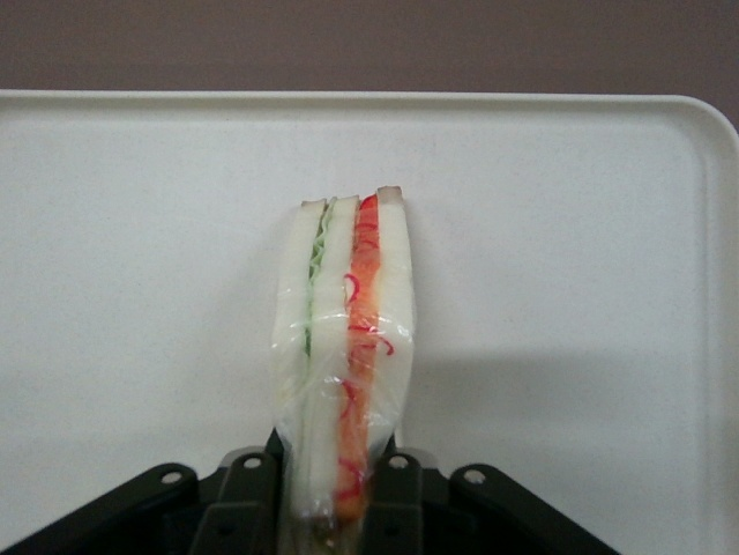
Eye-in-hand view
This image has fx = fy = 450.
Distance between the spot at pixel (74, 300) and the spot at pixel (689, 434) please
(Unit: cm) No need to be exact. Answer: 30
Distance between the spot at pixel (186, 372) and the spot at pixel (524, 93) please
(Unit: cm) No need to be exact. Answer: 21
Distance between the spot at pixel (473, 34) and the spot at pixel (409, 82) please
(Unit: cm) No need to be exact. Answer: 4
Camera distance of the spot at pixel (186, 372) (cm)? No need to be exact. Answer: 21
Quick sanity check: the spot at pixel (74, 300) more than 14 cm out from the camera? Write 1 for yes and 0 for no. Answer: 1
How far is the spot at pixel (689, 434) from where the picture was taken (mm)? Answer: 214
